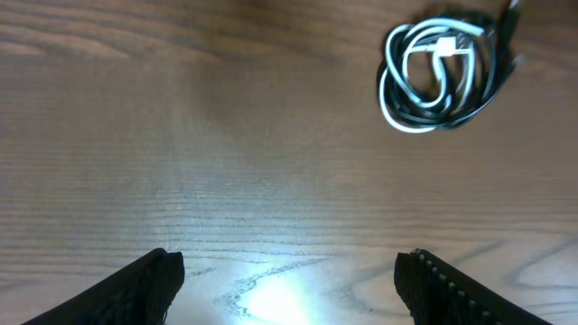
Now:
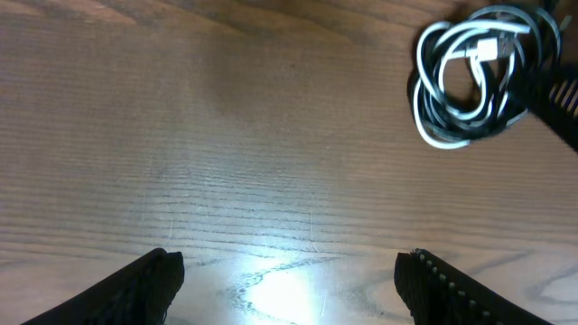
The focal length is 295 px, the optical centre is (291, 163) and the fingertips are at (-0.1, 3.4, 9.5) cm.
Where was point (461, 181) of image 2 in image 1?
[432, 179]
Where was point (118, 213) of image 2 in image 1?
[117, 229]
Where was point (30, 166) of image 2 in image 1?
[33, 190]
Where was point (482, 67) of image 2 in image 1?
[442, 62]
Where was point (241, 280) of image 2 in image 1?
[236, 286]
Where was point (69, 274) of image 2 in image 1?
[70, 292]
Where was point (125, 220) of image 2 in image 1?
[124, 236]
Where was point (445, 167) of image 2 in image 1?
[416, 167]
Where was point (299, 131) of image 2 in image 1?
[280, 143]
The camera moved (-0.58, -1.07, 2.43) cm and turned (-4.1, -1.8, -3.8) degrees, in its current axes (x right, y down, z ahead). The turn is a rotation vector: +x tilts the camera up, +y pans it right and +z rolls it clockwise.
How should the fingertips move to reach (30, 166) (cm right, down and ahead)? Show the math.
In image 1: (33, 190)
Lens distortion: small
Corrected for the turn = (33, 190) rotated by (4.1, 1.8, 3.8) degrees = (49, 152)
Parallax in x = 49 − 30 = 19 px
Pixels from centre = 49 − 291 = -242 px
Depth = (focal length × move right − pixels from centre × move ahead) ÷ parallax = (295 × (-0.58) − (-242) × 2.43) ÷ 19 = (-171.1 − (-588.06)) ÷ 19 = 416.96 ÷ 19 = 21.9 cm
Right of the camera ≈ -19.7 cm
Down from the camera ≈ 0.3 cm
From the fingertips = (right, down, depth) − fingertips = (-19.7, 0.3, 21.9) − (-0.1, 3.4, 9.5) = (-19.6, -3.1, 12.4) cm
Would the fingertips close on that exact spot? no
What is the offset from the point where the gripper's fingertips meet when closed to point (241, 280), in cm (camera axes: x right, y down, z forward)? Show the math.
In image 1: (236, 286)
Lens distortion: small
Corrected for the turn = (236, 286) rotated by (4.1, 1.8, 3.8) degrees = (240, 258)
Parallax in y = 258 − 280 = -22 px
Pixels from centre = 258 − 163 = 95 px
Depth = (focal length × move down − pixels from centre × move ahead) ÷ parallax = (295 × (-1.07) − 95 × 2.43) ÷ (-22) = (-315.65 − 230.85) ÷ (-22) = -546.5 ÷ (-22) = 24.8 cm
Right of the camera = (x − centre x) × depth ÷ focal length = (241 − 291) × 24.8 ÷ 295 = -4.2 cm
Down from the camera = (y − centre y) × depth ÷ focal length = (280 − 163) × 24.8 ÷ 295 = 9.8 cm
From the fingertips = (right, down, depth) − fingertips = (-4.2, 9.8, 24.8) − (-0.1, 3.4, 9.5) = (-4.1, 6.4, 15.3) cm
Would the fingertips close on that exact spot? no
